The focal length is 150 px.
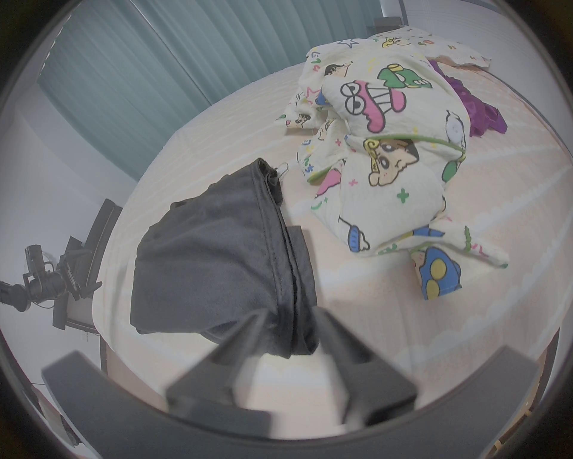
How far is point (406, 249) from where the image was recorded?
0.351 feet

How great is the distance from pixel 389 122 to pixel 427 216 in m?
0.07

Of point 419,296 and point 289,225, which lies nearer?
point 419,296

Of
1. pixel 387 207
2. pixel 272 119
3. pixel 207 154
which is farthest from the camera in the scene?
pixel 207 154

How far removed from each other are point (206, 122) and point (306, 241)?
79.1 centimetres

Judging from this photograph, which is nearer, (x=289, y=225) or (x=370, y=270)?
(x=370, y=270)

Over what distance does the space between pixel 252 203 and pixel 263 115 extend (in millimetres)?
301

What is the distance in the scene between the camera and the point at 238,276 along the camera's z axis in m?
0.16

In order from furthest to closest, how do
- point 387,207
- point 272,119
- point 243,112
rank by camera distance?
point 243,112, point 272,119, point 387,207

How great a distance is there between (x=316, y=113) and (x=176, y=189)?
0.36 meters

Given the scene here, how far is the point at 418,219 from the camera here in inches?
3.16

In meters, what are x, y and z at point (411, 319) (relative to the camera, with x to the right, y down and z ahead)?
(0.091, 0.064, 0.083)

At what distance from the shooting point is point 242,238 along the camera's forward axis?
17.4 centimetres

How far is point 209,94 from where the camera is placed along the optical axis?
3.368 ft

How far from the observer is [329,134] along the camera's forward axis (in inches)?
5.22

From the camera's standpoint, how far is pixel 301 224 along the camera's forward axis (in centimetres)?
15.7

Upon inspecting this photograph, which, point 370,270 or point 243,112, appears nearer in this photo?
point 370,270

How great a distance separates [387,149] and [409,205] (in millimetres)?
38

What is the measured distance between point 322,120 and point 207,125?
0.60 metres

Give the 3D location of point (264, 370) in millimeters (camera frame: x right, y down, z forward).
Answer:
(-18, 118, 102)

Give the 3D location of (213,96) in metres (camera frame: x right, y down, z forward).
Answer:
(-0.665, -1.213, 1.046)

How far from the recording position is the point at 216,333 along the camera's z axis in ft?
0.46

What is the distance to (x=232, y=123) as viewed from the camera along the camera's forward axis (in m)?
0.40
